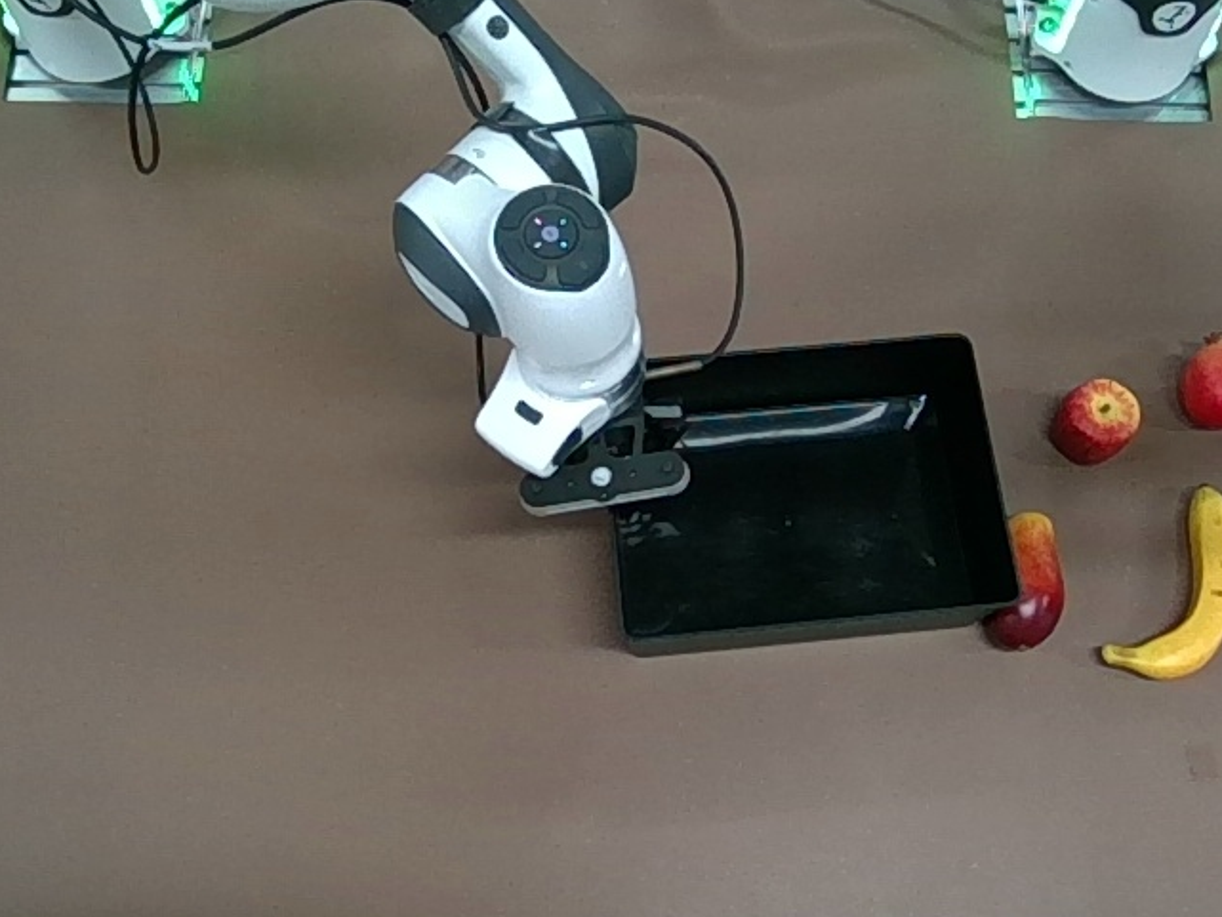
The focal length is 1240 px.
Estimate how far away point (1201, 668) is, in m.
1.06
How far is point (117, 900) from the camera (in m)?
1.00
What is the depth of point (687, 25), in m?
1.26
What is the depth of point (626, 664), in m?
1.07
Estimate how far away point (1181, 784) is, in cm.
103.7
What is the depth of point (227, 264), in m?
1.20
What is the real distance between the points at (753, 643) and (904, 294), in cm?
37.6
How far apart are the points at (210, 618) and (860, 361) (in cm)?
61.2
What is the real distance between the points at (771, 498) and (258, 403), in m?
0.48
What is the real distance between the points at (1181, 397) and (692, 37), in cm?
59.3
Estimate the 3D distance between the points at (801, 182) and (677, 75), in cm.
17.1
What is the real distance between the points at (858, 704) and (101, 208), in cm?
85.9
